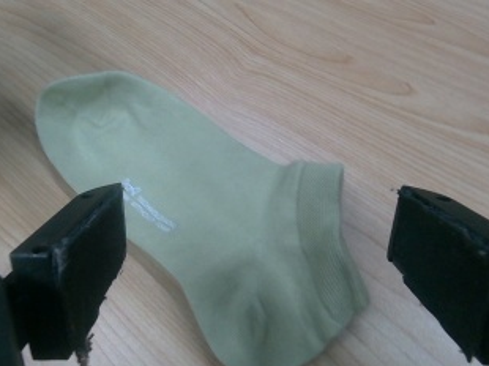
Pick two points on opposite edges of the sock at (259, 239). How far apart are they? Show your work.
True span ~ 17.7 cm
Endpoints: (116, 71), (341, 334)
Apparent span = sqrt((341 - 116)**2 + (334 - 71)**2) = 346 px
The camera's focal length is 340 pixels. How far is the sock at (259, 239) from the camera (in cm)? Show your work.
Depth = focal length * true span / apparent span = 340 * 17.7 / 346 = 17.4 cm
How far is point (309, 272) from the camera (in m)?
0.14
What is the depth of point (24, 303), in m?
0.06
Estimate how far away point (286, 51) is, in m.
0.23
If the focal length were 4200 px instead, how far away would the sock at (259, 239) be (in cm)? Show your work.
Depth = focal length * true span / apparent span = 4200 * 17.7 / 346 = 214.9 cm
